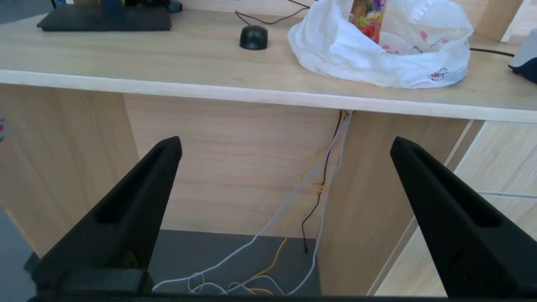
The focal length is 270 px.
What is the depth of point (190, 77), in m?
0.38
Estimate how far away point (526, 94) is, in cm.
39.9
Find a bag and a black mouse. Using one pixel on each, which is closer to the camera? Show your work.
Bag: pixel (418, 59), depth ≈ 33.0 cm
Black mouse: pixel (254, 34), depth ≈ 47.9 cm
Compare the depths: 33.0 < 47.9
Answer: bag
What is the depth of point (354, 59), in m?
0.33
